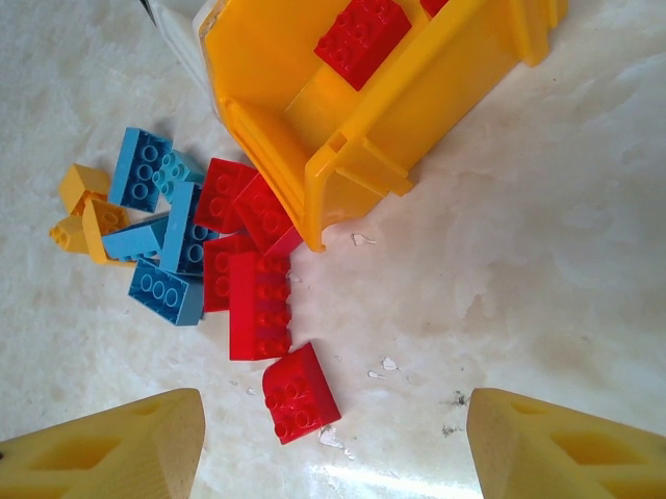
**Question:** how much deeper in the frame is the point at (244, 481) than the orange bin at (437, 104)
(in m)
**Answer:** ~0.079 meters

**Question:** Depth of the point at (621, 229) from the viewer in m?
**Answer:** ~0.175 meters

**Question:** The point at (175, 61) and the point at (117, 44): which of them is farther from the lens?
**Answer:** the point at (117, 44)

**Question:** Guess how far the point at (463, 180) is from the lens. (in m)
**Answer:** ~0.214 meters

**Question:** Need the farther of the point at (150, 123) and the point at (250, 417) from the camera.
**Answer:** the point at (150, 123)

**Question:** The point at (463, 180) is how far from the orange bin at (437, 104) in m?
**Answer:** ~0.046 meters

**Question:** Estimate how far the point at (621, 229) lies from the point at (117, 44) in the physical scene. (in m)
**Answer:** ~0.469 meters

